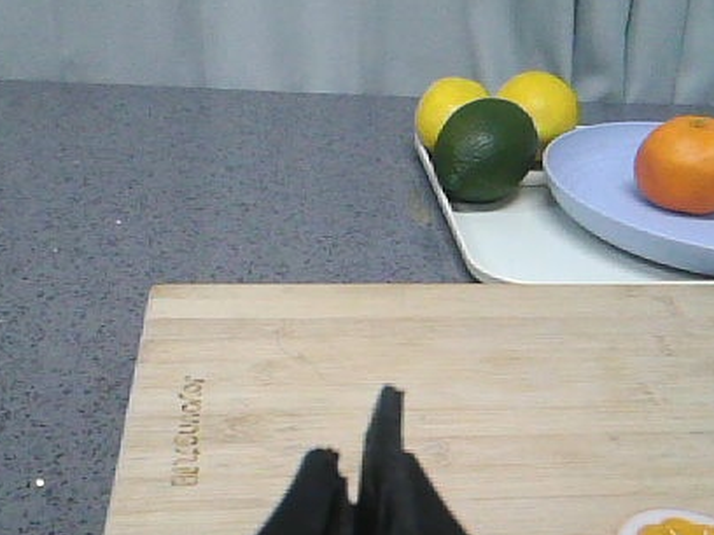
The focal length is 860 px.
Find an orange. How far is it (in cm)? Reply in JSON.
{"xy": [692, 159], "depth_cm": 56.3}
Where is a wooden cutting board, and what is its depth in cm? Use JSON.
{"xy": [571, 409], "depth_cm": 38.2}
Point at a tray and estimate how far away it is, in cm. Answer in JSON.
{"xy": [520, 242], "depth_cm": 55.8}
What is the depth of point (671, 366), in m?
0.42
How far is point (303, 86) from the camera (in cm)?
79.6
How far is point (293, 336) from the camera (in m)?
0.42
